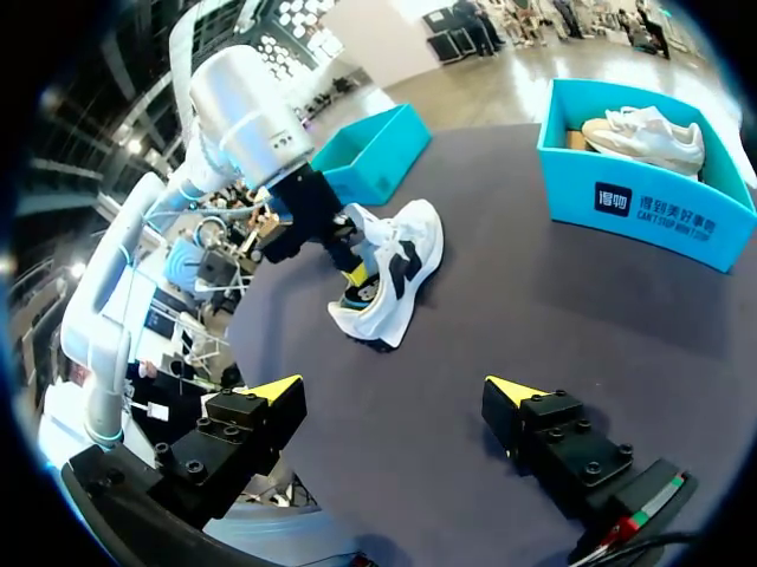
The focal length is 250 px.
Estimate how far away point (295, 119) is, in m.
0.218
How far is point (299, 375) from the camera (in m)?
0.509
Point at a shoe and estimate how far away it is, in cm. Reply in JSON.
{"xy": [408, 241], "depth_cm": 40.8}
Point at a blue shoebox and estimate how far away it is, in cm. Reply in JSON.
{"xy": [580, 174], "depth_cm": 22.8}
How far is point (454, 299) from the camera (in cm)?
38.6
